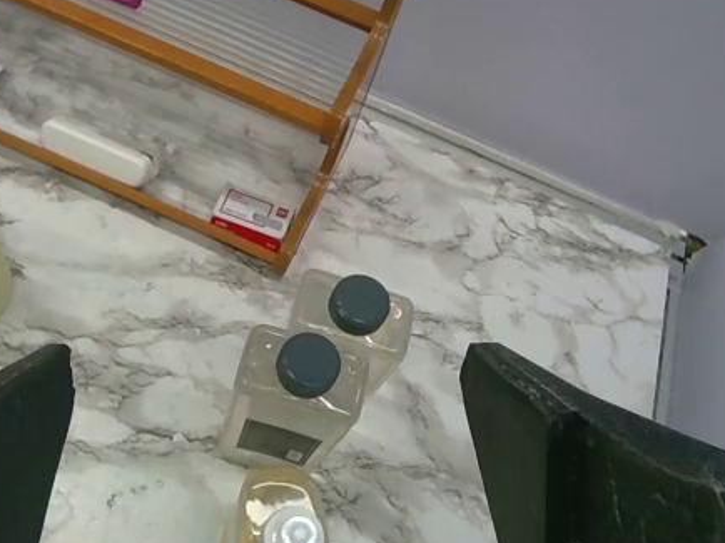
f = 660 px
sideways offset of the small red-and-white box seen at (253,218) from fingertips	left by 2.9cm
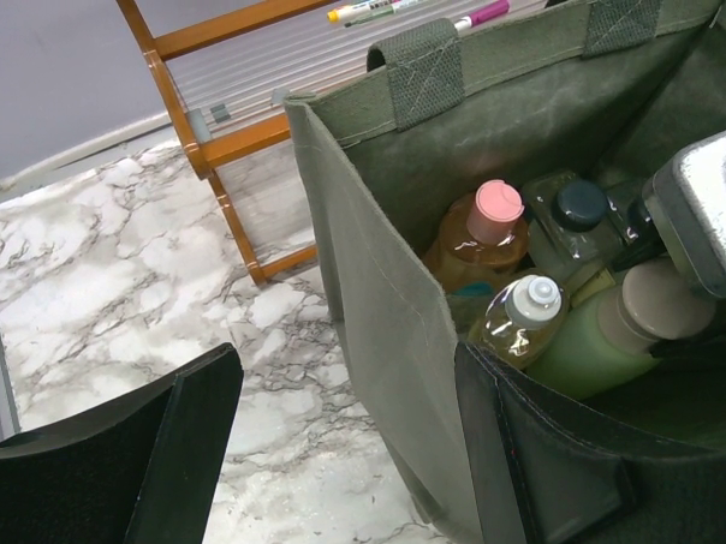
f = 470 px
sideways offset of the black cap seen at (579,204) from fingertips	right by 15.0cm
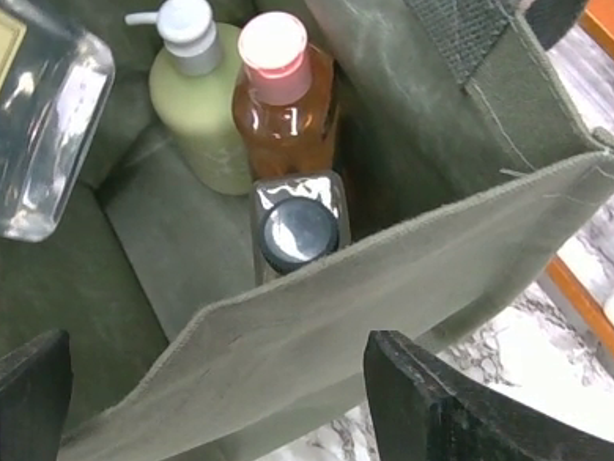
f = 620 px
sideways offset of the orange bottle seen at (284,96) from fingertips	right by 2.7cm
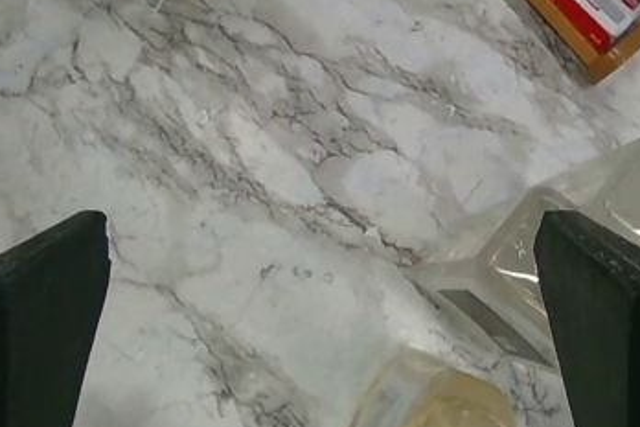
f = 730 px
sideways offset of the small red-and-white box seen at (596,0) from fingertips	right by 16.1cm
